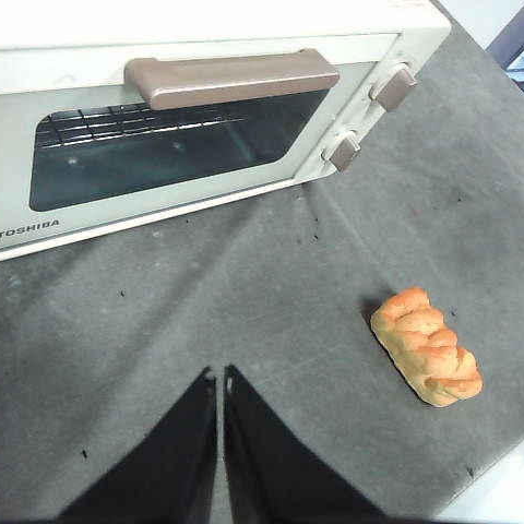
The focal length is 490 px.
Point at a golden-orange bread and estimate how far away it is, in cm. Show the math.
Location: (439, 370)
Opposite edges: (400, 371), (452, 331)
Apparent size = √((452 - 400)² + (371 - 331)²) = 66 px
Physical size ≈ 5.6 cm
Distance from the camera = focal length · physical size / apparent size = 490 · 5.6 / 66 = 41.6 cm
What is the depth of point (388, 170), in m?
0.616
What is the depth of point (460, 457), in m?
0.426
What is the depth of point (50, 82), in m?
0.233
